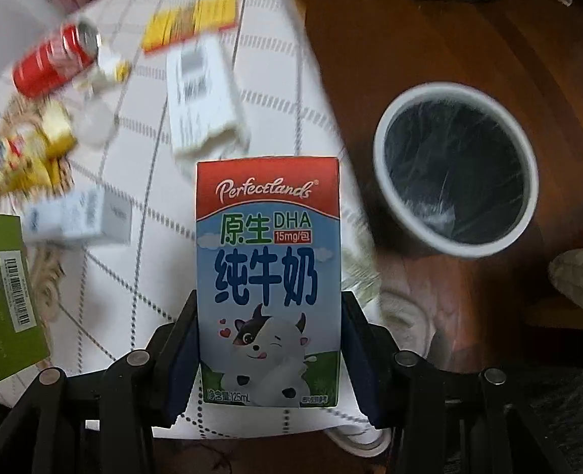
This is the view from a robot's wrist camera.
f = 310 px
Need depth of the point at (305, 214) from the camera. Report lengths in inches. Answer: around 3.8 inches
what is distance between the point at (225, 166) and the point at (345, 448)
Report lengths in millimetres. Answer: around 275 millimetres
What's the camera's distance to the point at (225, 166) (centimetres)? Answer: around 9.8 centimetres
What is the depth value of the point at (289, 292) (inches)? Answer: around 3.7 inches
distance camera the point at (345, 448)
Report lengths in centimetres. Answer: around 24.2 centimetres
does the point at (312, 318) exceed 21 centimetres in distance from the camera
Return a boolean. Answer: false
